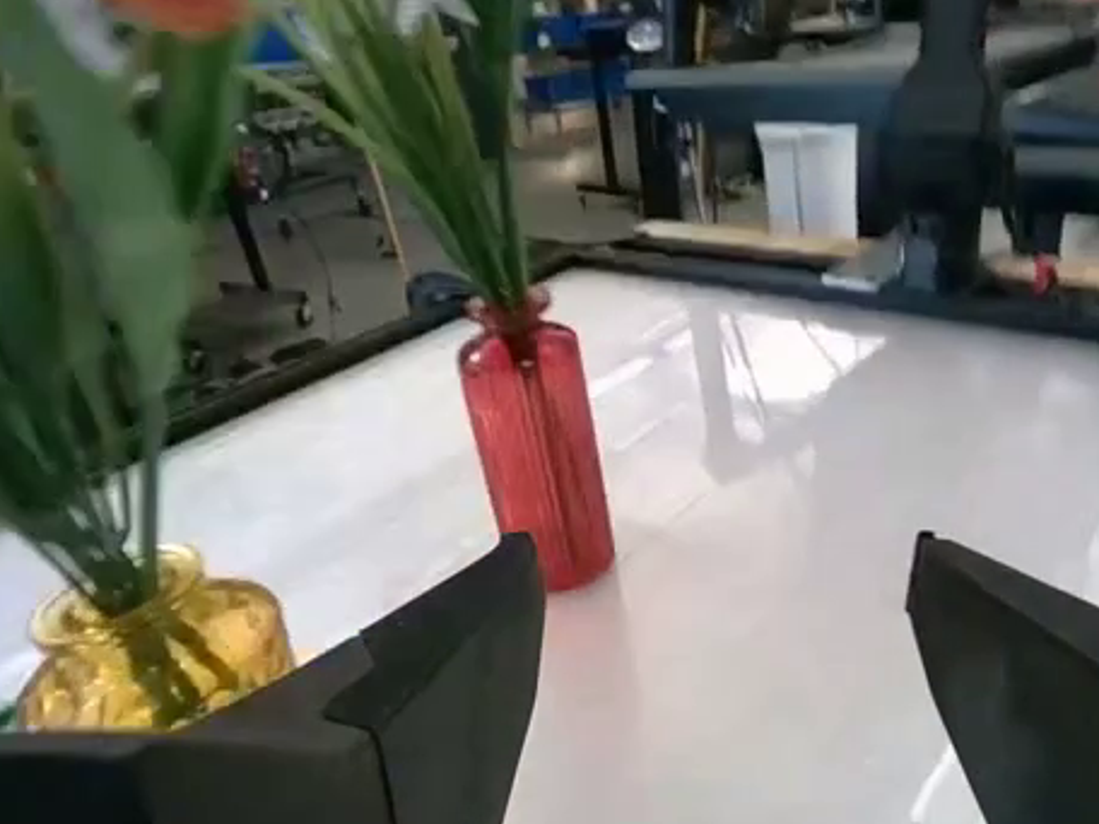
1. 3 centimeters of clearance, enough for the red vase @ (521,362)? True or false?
false
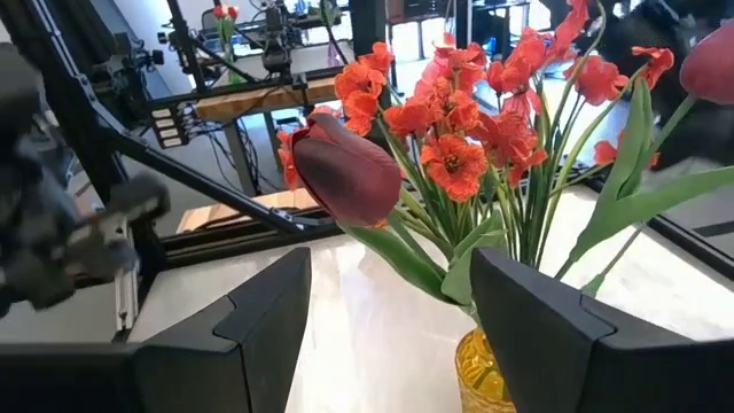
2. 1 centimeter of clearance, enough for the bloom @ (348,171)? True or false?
false
